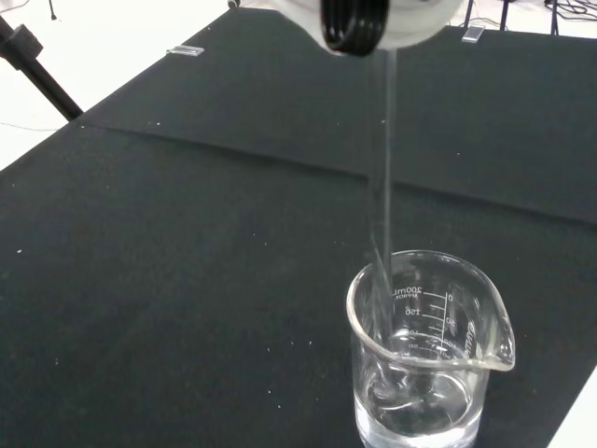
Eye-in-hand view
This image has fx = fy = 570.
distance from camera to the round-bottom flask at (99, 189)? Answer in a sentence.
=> No round-bottom flask in view, so I can't say.
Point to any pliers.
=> This photo doesn't show any pliers.
Checking: how far is point (314, 309) from my camera right now? Answer in a sentence.
=> Point (314, 309) has a depth from the camera of 37.6 cm.
At which pixel can you see any rod, and how far away, in cm?
=> (381, 168), 48.4 cm
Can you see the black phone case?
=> no
